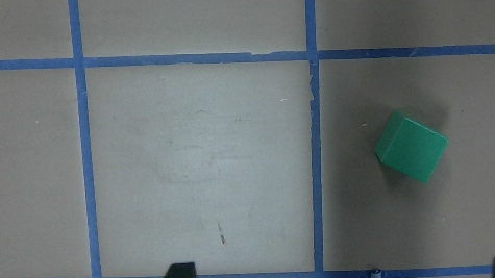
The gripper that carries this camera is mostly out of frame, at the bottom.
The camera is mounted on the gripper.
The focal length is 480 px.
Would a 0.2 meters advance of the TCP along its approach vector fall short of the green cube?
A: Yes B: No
A
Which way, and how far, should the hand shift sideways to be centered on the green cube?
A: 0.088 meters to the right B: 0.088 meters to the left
A
